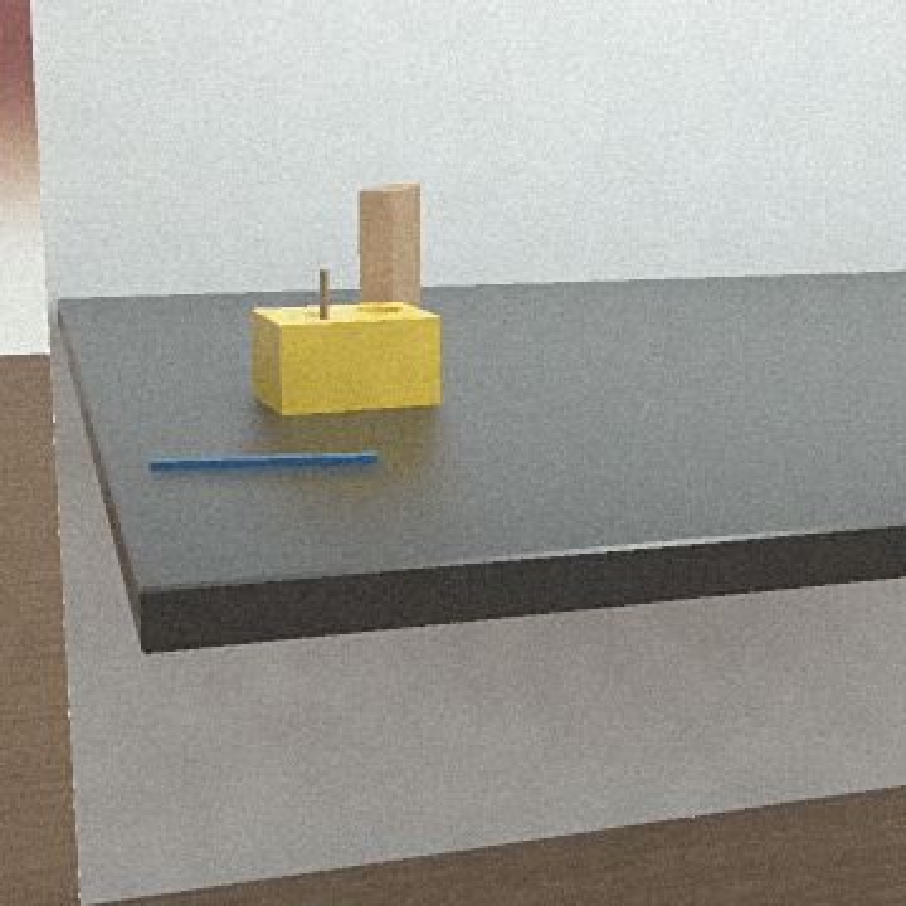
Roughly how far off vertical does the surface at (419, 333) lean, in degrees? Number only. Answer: 0
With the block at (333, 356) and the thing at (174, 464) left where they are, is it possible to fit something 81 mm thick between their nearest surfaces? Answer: Yes.
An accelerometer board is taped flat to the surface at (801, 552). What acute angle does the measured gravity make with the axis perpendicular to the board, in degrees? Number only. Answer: 90
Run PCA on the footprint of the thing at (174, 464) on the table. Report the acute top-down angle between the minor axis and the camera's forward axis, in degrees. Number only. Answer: 8
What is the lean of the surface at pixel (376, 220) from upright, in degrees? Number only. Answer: 0
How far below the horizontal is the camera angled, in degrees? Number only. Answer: 14
